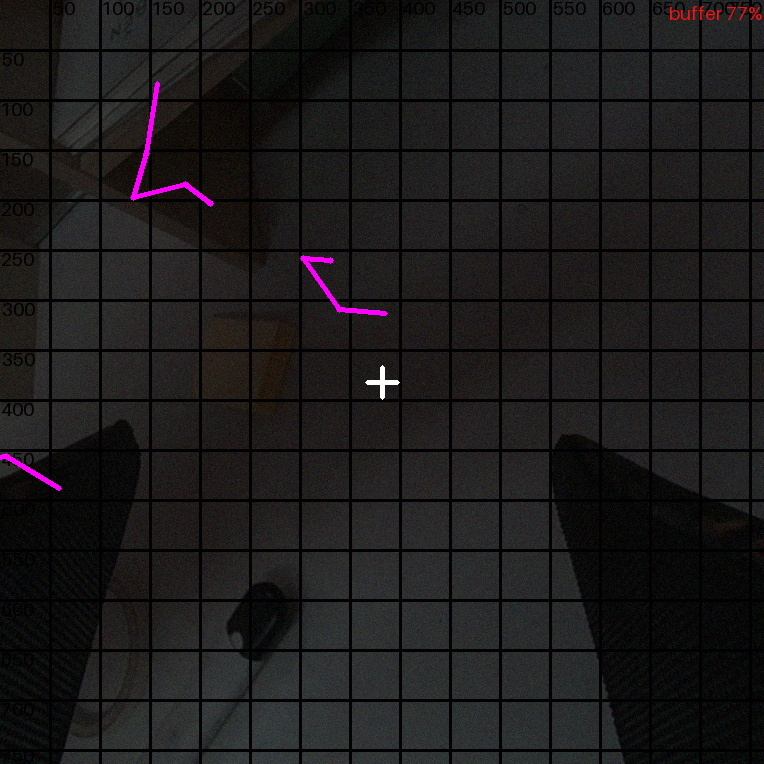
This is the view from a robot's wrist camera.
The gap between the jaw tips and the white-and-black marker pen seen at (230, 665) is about 0.216 m.
